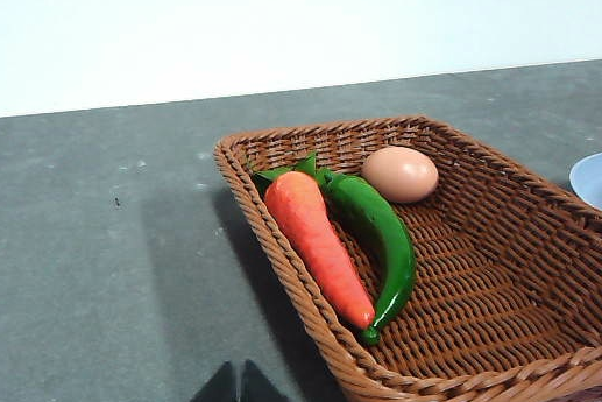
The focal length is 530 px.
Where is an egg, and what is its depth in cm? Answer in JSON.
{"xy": [401, 173], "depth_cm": 41.1}
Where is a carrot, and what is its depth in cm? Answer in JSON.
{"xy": [319, 245], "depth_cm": 32.1}
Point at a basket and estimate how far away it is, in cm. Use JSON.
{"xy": [464, 388], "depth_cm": 19.4}
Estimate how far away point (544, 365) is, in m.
0.203
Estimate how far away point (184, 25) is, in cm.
68.9
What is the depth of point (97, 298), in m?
0.355
